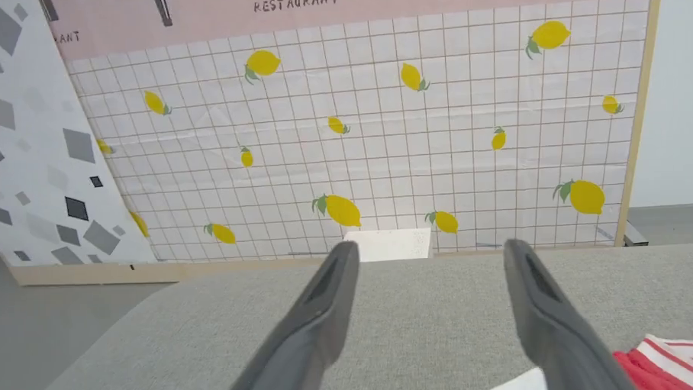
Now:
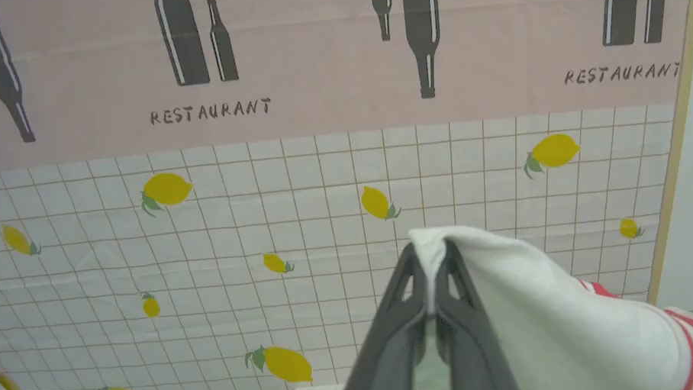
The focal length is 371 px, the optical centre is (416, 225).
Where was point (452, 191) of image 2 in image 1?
[469, 69]
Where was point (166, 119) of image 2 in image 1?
[265, 8]
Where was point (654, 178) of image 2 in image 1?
[632, 61]
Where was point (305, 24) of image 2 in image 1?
out of view
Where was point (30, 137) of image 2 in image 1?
[169, 22]
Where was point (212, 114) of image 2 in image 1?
[296, 4]
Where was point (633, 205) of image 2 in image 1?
[614, 84]
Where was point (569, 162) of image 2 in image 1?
[562, 45]
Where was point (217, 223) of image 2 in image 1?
[296, 91]
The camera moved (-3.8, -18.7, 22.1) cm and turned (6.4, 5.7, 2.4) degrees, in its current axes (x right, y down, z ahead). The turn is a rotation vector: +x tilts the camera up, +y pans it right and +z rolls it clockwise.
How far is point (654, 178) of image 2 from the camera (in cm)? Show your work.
Match in image 1: (632, 61)
Lens distortion: small
Corrected for the turn = (632, 61) rotated by (-6.4, -5.7, -2.4) degrees = (572, 108)
Shift in x = 572 - 654 = -82 px
Pixels from centre = 572 - 416 = 156 px
Depth = (focal length * move right - pixels from centre * move ahead) / shift = (371 * (-3.8) - 156 * 22.1) / (-82) = (-1409.8 - 3447.6) / (-82) = -4857.4 / (-82) = 59.2 cm
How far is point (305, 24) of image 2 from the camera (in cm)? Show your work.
Match in image 1: out of view, so can't triangulate
Depth by eye ≈ 48.6 cm
